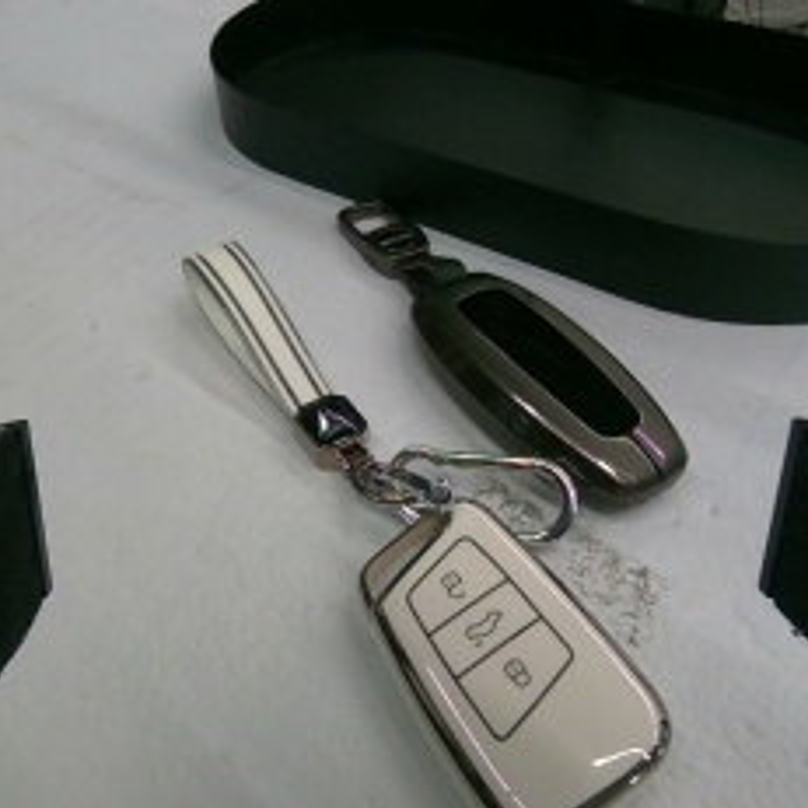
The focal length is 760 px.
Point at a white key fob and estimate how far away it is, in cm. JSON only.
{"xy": [536, 701], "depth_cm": 13.8}
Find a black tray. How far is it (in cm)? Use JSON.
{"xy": [725, 166], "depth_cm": 29.1}
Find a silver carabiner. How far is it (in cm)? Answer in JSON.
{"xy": [449, 459], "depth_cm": 18.8}
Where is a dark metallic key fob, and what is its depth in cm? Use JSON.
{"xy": [536, 376], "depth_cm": 20.1}
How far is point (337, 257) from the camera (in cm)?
26.7
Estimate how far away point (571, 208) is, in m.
0.234
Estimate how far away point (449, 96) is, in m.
0.343
